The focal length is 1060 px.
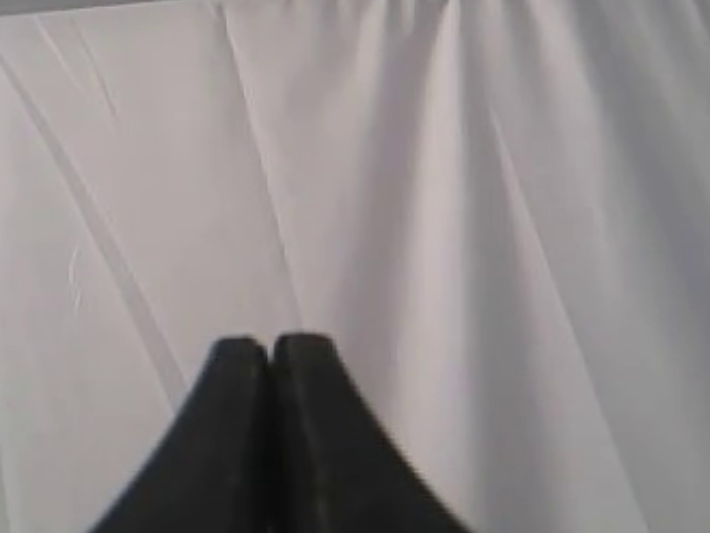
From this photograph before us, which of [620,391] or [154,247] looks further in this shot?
[620,391]

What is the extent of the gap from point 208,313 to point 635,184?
412mm

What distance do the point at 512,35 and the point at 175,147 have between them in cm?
34.0

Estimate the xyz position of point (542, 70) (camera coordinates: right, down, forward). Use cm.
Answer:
(17.7, -18.5, 100.4)

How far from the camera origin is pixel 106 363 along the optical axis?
0.863 m

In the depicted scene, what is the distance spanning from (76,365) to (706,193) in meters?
0.589

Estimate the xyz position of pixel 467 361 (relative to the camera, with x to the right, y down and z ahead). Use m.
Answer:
(0.094, 0.079, 0.936)

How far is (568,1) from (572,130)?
13.2cm

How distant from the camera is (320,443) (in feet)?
0.305

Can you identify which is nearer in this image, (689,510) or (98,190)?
(98,190)

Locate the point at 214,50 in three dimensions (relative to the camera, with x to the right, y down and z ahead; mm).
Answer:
(-126, -193, 937)

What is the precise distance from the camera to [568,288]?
0.969 meters

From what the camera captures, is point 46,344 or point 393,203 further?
point 393,203

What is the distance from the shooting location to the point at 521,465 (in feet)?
3.053

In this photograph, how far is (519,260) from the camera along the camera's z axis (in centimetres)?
96.3

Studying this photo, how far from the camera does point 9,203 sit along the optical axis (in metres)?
0.869

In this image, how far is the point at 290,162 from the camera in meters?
0.931

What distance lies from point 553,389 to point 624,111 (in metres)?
0.271

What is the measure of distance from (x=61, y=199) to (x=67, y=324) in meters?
0.105

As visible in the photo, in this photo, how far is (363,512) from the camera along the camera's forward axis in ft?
0.272

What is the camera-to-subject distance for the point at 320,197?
93.1cm
